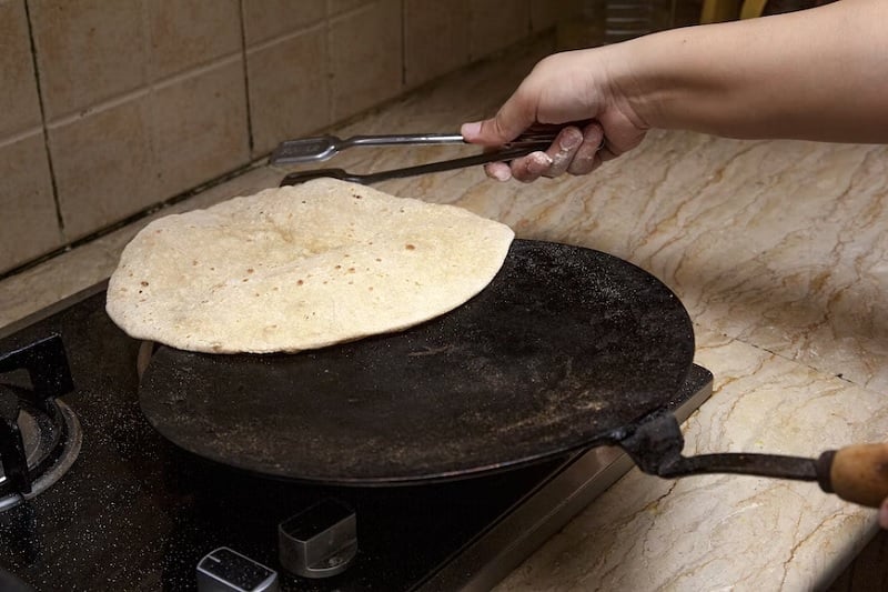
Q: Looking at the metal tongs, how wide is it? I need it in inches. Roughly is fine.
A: 1 inch
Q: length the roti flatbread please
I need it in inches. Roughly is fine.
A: 9 inches
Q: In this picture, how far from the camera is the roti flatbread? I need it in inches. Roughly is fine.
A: 36 inches
